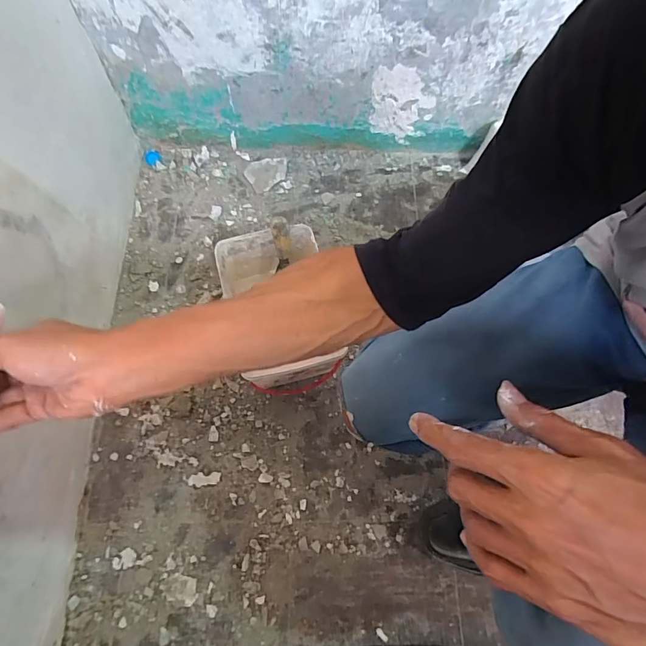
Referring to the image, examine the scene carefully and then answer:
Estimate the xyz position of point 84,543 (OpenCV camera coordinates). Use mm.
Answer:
(-359, 332, 627)

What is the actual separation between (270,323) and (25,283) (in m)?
0.368

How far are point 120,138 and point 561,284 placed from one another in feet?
2.704

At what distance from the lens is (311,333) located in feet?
1.218

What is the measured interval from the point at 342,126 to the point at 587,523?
85.4 cm

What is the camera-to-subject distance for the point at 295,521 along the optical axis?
64.9 cm

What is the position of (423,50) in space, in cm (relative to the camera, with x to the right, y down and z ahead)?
(17.7, -48.3, 73.7)

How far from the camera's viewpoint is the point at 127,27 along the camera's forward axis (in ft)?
2.238

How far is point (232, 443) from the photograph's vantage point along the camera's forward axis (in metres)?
0.689

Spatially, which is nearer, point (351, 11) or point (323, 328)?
point (323, 328)

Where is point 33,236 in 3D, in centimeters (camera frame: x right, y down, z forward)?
(-37.7, -11.3, 54.2)

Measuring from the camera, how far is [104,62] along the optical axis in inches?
29.06

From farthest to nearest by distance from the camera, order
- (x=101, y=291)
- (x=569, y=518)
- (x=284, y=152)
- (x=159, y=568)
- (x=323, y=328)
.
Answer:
1. (x=284, y=152)
2. (x=101, y=291)
3. (x=159, y=568)
4. (x=323, y=328)
5. (x=569, y=518)

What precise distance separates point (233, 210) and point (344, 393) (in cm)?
52.1

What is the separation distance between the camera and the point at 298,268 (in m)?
0.386

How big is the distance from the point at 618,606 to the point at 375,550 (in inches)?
19.37

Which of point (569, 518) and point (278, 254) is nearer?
point (569, 518)

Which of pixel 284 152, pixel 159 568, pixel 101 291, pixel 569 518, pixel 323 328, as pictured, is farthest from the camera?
pixel 284 152

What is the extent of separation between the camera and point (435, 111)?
849 mm

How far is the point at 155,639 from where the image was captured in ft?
1.931

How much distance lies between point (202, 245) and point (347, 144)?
0.391m

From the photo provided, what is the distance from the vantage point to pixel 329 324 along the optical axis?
0.376 meters

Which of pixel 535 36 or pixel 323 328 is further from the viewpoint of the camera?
pixel 535 36
